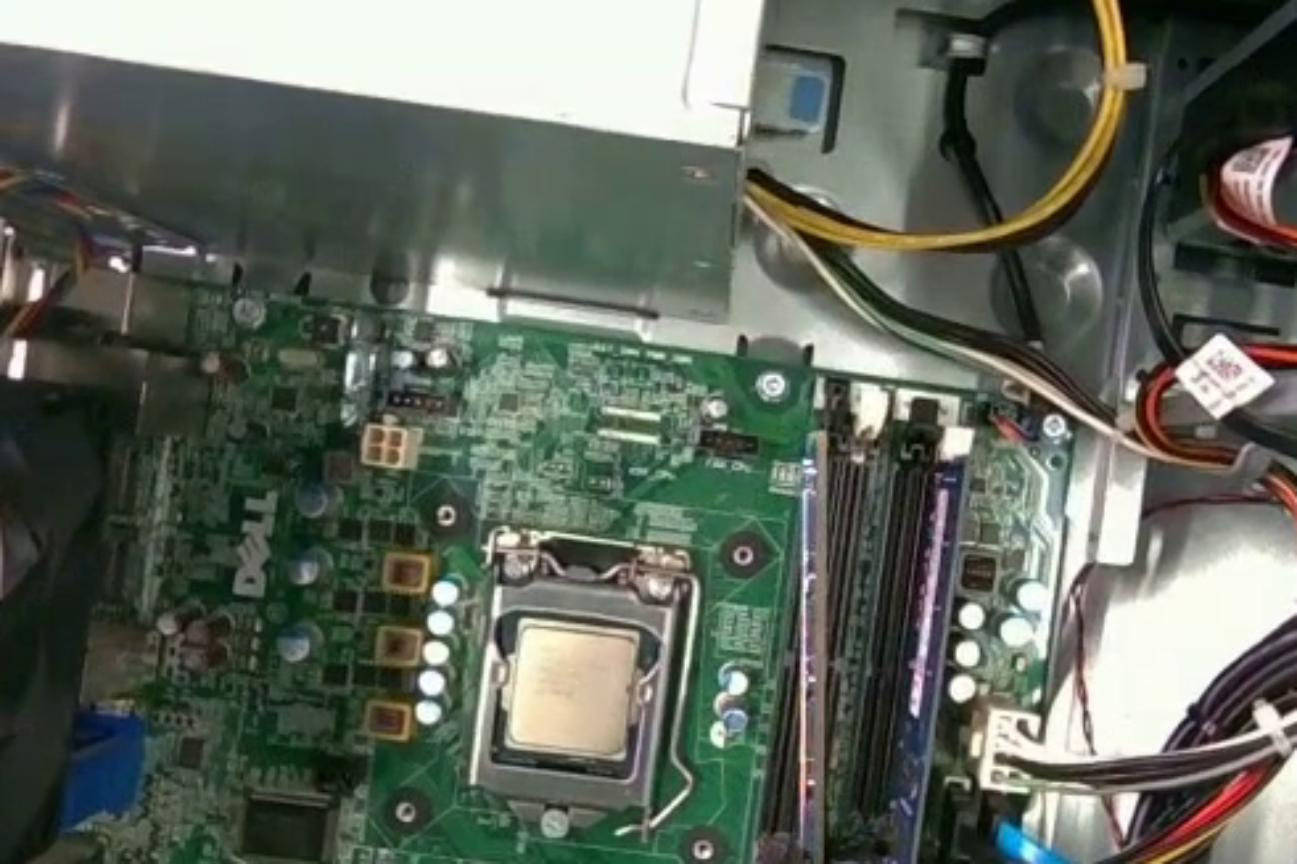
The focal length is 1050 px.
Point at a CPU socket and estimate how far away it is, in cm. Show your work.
Location: (593, 616)
Edges: (569, 811), (596, 540)
Apparent size = √((596 - 569)² + (811 - 540)²) = 272 px
Real size ≈ 6.7 cm
Distance from the camera = focal length · real size / apparent size = 1050 · 6.7 / 272 = 25.9 cm
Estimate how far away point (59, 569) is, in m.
0.206
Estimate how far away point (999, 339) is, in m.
0.264
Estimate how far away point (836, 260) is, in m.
0.255
